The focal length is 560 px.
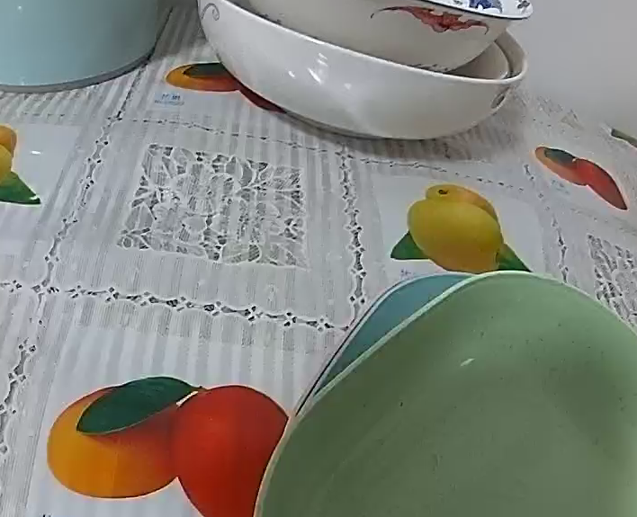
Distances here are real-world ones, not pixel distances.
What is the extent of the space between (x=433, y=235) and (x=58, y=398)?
0.179 metres

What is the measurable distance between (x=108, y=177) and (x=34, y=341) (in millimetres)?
94

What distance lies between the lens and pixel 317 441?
119 millimetres

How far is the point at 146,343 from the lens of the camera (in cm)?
19.1

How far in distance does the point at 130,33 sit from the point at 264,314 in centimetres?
20.8

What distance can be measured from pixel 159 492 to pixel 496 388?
10.9 centimetres

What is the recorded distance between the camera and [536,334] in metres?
0.162

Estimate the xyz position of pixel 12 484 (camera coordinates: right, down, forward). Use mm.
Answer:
(-97, 66, 144)

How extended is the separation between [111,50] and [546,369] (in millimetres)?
285

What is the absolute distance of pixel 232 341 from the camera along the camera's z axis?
20.0 centimetres

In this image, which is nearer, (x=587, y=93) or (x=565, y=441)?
(x=565, y=441)

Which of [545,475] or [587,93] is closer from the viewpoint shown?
[545,475]

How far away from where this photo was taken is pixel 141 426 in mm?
169

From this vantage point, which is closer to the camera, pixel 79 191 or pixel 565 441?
pixel 565 441

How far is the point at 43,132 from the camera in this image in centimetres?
25.9

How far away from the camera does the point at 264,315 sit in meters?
0.212

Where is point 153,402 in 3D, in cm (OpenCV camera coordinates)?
(-5.6, 4.7, 17.6)

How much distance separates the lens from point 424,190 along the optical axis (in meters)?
0.287

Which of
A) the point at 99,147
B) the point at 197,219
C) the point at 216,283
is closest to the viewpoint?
the point at 216,283

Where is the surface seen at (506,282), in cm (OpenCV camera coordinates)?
(5.3, 0.5, 15.2)

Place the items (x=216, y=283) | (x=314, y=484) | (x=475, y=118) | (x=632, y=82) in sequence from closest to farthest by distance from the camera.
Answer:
1. (x=314, y=484)
2. (x=216, y=283)
3. (x=475, y=118)
4. (x=632, y=82)

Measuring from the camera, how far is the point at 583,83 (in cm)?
45.7

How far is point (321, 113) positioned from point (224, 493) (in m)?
0.188
